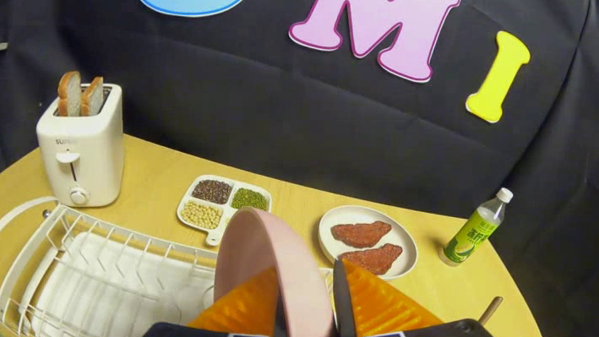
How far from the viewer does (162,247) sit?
0.355 m

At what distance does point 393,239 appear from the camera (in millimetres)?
495

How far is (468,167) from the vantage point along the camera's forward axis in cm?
73.9

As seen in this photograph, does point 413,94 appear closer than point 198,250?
No

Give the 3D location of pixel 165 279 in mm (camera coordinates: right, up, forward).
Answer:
(-179, -172, 309)

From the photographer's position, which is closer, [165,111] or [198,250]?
[198,250]

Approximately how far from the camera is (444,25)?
49.7 centimetres

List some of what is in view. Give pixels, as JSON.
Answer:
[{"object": "white rack", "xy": [91, 276]}]

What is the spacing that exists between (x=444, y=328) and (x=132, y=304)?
346 millimetres

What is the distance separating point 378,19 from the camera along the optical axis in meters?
0.487

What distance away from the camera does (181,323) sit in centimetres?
26.0

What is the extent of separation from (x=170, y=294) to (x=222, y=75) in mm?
471

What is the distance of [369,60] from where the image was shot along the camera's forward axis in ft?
1.771

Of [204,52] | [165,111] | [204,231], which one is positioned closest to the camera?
[204,231]

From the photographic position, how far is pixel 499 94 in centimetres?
60.6

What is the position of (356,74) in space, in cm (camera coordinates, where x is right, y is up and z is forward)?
(12.1, 23.1, 55.6)

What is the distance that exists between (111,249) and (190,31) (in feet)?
1.575

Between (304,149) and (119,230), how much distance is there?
453 mm
